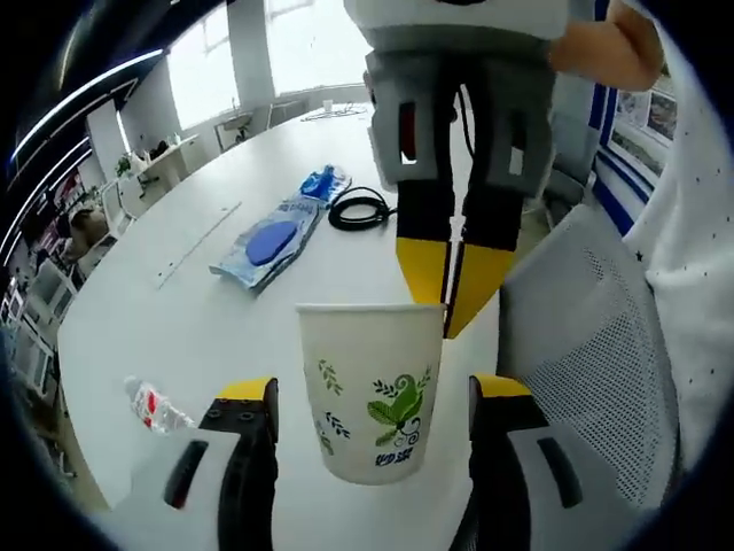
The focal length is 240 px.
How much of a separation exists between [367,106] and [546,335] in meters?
1.804

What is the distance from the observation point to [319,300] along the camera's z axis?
0.306 meters

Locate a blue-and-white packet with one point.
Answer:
(270, 241)

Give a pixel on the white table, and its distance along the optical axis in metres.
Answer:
[172,300], 0.315 metres

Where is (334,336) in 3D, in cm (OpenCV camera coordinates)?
(-1.4, 2.2, 8.2)

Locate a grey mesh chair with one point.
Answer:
(585, 333)

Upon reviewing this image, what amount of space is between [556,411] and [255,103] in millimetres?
3457

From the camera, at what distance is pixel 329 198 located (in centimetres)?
46.8

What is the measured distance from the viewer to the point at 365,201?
454 millimetres

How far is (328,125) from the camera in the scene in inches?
40.56

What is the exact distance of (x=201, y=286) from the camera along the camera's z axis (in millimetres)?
334

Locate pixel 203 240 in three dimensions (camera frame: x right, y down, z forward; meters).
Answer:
(-0.367, -0.069, 0.425)

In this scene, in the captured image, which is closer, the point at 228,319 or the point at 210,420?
the point at 210,420

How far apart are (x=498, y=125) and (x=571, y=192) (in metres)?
1.878

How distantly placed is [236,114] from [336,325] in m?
3.598

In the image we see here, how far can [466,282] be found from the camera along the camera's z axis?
0.307 ft

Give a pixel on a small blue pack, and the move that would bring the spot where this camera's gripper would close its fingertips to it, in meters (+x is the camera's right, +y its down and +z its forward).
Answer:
(318, 184), offset (-0.113, -0.235, 0.350)

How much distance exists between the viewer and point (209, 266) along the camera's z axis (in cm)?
31.9

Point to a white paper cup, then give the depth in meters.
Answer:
(369,390), 0.078 meters

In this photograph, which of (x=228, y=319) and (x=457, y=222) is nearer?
(x=228, y=319)

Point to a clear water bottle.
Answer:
(155, 408)

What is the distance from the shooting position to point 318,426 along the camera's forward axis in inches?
3.48

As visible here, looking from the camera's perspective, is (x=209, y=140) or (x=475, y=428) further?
(x=209, y=140)
